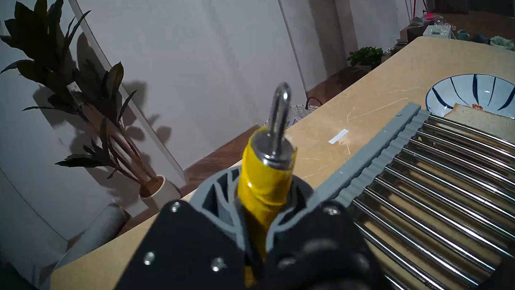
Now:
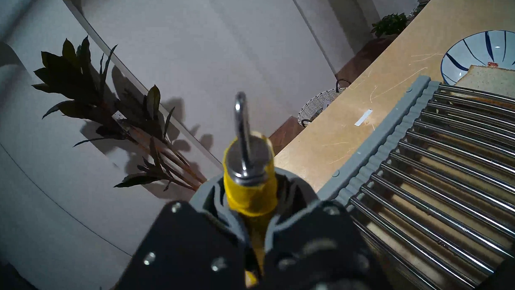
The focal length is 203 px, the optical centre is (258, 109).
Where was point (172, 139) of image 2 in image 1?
[126, 124]
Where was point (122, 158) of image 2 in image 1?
[69, 134]
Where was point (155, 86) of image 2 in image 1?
[119, 64]
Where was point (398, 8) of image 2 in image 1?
[377, 42]
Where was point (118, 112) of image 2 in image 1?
[74, 83]
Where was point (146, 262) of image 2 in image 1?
on the gripper
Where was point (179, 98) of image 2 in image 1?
[143, 82]
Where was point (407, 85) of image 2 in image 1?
[386, 111]
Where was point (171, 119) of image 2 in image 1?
[130, 103]
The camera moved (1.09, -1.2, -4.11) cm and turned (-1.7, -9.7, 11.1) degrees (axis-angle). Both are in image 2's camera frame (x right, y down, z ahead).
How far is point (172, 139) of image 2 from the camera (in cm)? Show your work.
Match in image 1: (126, 124)
Lens distortion: too large to triangulate
Depth ~ 144.4 cm
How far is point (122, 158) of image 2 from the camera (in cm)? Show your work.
Match in image 1: (69, 134)
Lens distortion: too large to triangulate
Depth ~ 134.0 cm
